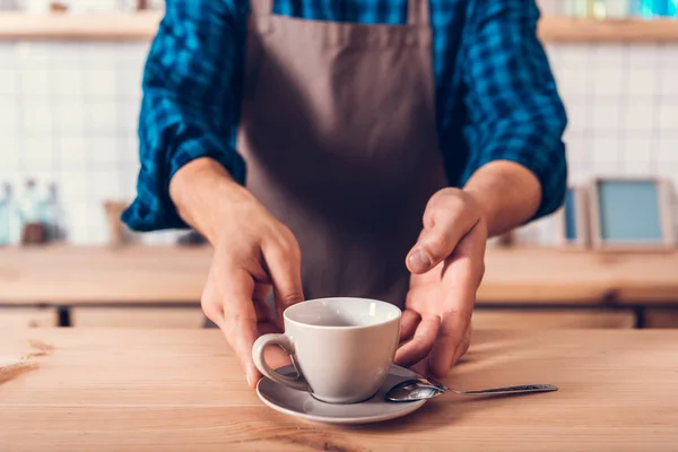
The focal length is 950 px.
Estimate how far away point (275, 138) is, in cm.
128.2
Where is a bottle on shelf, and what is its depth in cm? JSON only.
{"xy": [31, 216], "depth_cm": 219.1}
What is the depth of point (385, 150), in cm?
128.8
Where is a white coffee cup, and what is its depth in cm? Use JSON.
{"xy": [336, 347], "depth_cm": 74.4}
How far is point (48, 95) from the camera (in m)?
2.206
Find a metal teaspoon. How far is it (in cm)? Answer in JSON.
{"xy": [437, 388], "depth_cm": 76.0}
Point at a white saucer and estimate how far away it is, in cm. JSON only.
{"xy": [333, 410], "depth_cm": 74.7}
